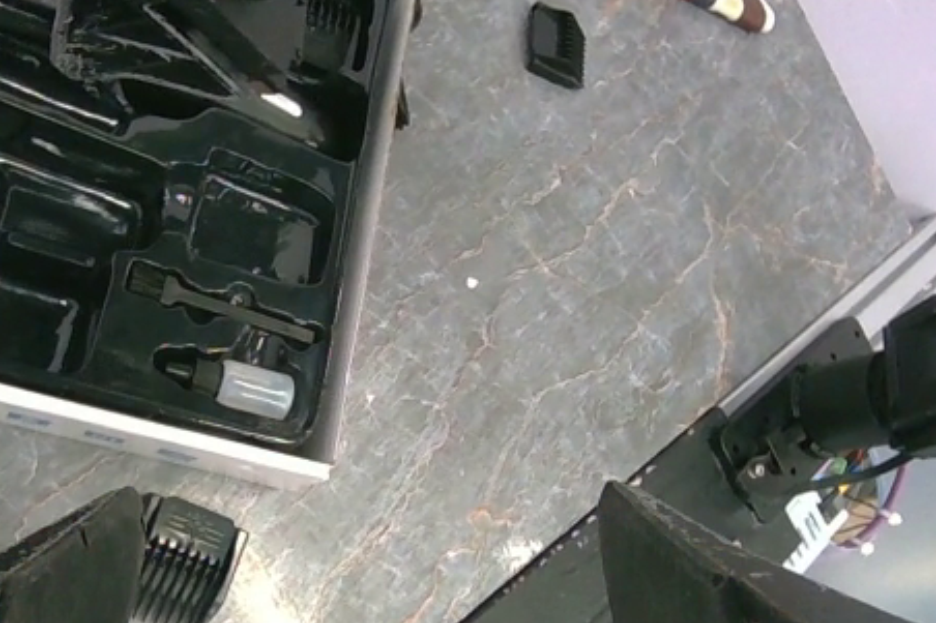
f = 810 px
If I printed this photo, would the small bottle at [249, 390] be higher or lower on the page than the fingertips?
higher
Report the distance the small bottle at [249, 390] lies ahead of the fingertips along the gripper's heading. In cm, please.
13.2 cm
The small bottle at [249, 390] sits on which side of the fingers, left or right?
left
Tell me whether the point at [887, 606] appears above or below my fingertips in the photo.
below
